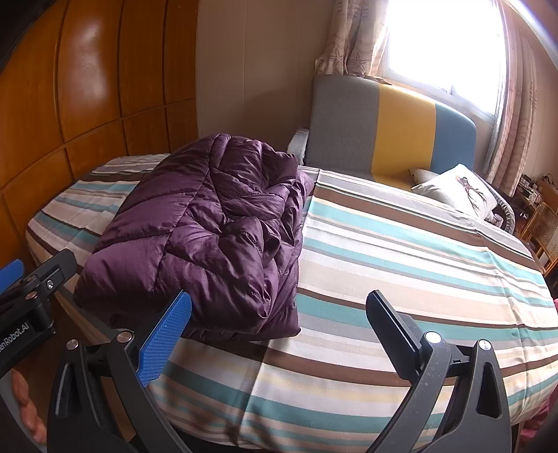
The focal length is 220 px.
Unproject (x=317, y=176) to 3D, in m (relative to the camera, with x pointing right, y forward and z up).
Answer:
(0.093, 0.494, 0.132)

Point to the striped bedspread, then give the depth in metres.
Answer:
[400, 265], 0.292 metres

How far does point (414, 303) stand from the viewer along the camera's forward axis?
23.8 cm

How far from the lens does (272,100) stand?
4.298ft

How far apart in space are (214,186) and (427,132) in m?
1.270

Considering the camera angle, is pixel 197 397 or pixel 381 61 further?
pixel 381 61

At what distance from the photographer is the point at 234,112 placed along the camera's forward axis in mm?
1423

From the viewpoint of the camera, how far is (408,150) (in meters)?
0.997

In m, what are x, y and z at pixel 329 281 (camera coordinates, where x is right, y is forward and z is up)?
(0.065, 0.266, -0.062)

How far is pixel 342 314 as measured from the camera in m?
0.229

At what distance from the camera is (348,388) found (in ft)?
0.528

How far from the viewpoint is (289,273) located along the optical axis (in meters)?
0.207

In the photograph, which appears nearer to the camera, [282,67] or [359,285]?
[359,285]

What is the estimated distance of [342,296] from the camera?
24.9 centimetres

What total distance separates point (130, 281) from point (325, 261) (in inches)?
9.36

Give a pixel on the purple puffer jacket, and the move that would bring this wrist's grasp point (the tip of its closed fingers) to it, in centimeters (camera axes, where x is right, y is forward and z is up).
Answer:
(212, 240), offset (-5.4, 4.0, 3.0)

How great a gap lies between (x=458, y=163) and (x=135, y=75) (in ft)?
6.561

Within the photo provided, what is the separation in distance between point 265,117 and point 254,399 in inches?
62.31

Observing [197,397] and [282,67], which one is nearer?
[197,397]
